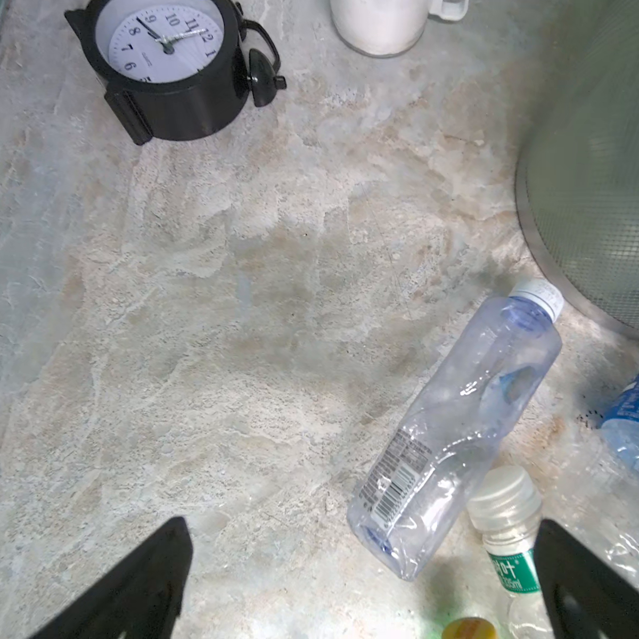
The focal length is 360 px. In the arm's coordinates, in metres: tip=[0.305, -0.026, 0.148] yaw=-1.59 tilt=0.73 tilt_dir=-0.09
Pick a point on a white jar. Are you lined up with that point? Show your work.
White jar: at (505, 504)
Going straight down, the gripper lands at: (343, 474)
Gap right in the picture ~ 0.086 m
Gap up in the picture ~ -0.012 m
Picture right, in the arm's axes = (cos(yaw), sin(yaw)) = (cos(-1.59), sin(-1.59)) = (-0.019, -1.000)
Picture up, in the arm's axes = (-sin(yaw), cos(yaw)) = (1.000, -0.019)
Move = gap right * picture right + gap up * picture up = 0.086 * (-0.019, -1.000) + (-0.012) * (1.000, -0.019) = (-0.014, -0.086) m
New position = tip + move = (0.305, -0.026) + (-0.014, -0.086) = (0.291, -0.112) m
Length of the move = sqrt((-0.014)**2 + (-0.086)**2) = 0.087 m
Lined up (within 0.02 m)? 0.087 >= 0.02, so no
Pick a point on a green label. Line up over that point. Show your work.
Green label: at (516, 568)
Going straight down, the gripper lands at: (343, 474)
Gap right in the picture ~ 0.090 m
Gap up in the picture ~ -0.042 m
Picture right, in the arm's axes = (cos(yaw), sin(yaw)) = (cos(-1.59), sin(-1.59)) = (-0.019, -1.000)
Picture up, in the arm's axes = (-sin(yaw), cos(yaw)) = (1.000, -0.019)
Move = gap right * picture right + gap up * picture up = 0.090 * (-0.019, -1.000) + (-0.042) * (1.000, -0.019) = (-0.044, -0.089) m
New position = tip + move = (0.305, -0.026) + (-0.044, -0.089) = (0.261, -0.115) m
Length of the move = sqrt((-0.044)**2 + (-0.089)**2) = 0.099 m
Lined up already (within 0.02 m)? 0.099 >= 0.02, so no
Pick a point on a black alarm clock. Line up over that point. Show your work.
Black alarm clock: at (164, 56)
Going straight down, the gripper lands at: (343, 474)
Gap right in the picture ~ -0.131 m
Gap up in the picture ~ 0.269 m
Picture right, in the arm's axes = (cos(yaw), sin(yaw)) = (cos(-1.59), sin(-1.59)) = (-0.019, -1.000)
Picture up, in the arm's axes = (-sin(yaw), cos(yaw)) = (1.000, -0.019)
Move = gap right * picture right + gap up * picture up = -0.131 * (-0.019, -1.000) + 0.269 * (1.000, -0.019) = (0.271, 0.126) m
New position = tip + move = (0.305, -0.026) + (0.271, 0.126) = (0.576, 0.100) m
Length of the move = sqrt(0.271**2 + 0.126**2) = 0.299 m
Lined up already (within 0.02 m)? 0.299 >= 0.02, so no
